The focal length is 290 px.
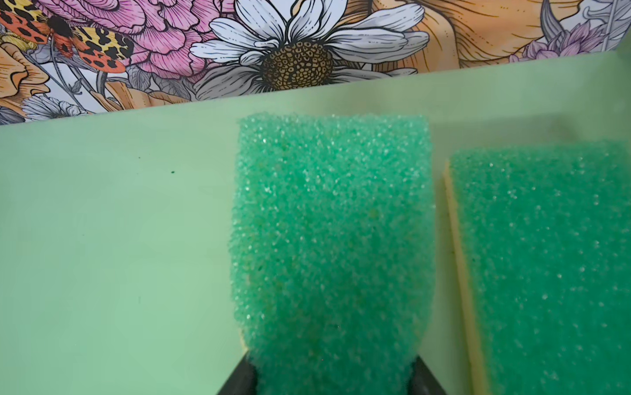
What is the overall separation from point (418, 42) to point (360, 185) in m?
0.332

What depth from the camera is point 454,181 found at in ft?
0.404

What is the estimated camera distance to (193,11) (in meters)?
0.343

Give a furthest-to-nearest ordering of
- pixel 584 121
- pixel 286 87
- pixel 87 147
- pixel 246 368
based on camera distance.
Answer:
pixel 286 87, pixel 87 147, pixel 584 121, pixel 246 368

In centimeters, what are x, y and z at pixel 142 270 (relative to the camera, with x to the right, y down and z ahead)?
(-8.8, 3.5, 15.5)

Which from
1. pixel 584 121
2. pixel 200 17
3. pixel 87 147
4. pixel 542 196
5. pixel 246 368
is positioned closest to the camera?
pixel 246 368

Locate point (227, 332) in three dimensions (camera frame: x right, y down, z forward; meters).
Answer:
(-0.039, 0.057, 0.134)

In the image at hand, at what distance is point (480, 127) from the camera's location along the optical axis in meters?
0.149

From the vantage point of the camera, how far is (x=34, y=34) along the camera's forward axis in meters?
0.391

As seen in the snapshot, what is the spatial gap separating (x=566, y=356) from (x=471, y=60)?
36.9cm

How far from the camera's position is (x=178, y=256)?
6.08 inches

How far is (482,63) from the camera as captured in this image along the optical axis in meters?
0.370

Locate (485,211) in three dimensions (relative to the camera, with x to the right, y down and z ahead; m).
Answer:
(0.067, 0.005, 0.112)

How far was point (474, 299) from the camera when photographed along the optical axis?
0.104 meters

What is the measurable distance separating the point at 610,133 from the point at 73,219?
0.950 feet

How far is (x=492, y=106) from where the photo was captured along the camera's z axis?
0.498 feet

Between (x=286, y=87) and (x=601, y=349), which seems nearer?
(x=601, y=349)

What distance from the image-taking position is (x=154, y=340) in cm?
14.0

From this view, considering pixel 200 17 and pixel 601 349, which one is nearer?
pixel 601 349

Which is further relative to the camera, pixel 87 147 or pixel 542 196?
pixel 87 147

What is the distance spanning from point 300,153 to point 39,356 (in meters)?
0.163

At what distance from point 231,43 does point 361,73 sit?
0.566 ft
